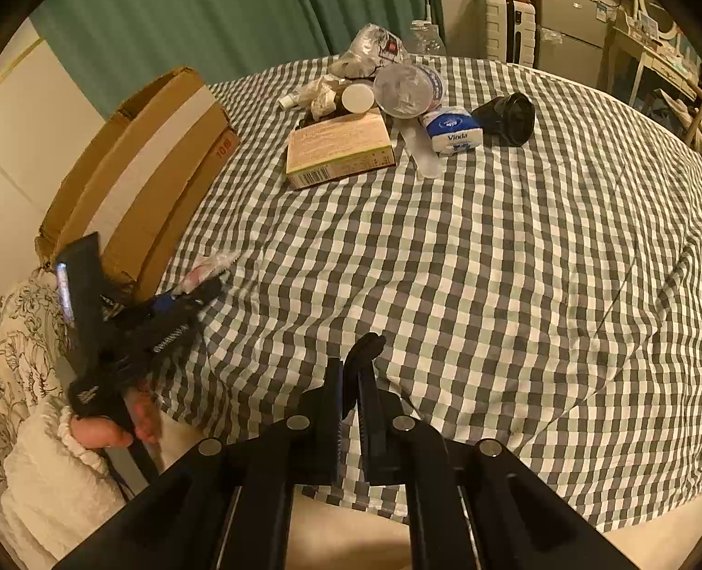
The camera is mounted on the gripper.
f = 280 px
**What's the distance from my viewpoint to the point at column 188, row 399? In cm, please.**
~21.1 cm.

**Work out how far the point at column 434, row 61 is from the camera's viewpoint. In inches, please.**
~11.9 in.

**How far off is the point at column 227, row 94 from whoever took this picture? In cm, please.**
~42.0 cm.

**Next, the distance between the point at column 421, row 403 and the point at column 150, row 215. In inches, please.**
~12.1 in.

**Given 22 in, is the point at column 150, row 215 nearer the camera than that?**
Yes.

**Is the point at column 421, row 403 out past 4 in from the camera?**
Yes.

